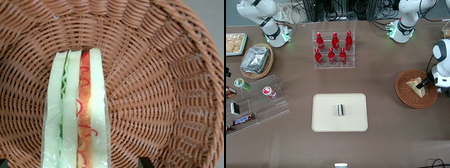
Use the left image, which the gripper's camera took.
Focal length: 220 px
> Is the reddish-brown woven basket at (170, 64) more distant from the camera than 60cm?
No
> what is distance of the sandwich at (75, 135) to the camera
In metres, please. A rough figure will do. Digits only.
0.17
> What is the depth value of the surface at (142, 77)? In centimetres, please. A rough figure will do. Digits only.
25
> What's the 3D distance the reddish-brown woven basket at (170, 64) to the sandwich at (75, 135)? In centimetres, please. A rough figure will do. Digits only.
14
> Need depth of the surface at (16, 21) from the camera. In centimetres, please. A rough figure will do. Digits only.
21
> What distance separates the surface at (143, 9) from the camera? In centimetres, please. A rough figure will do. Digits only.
21
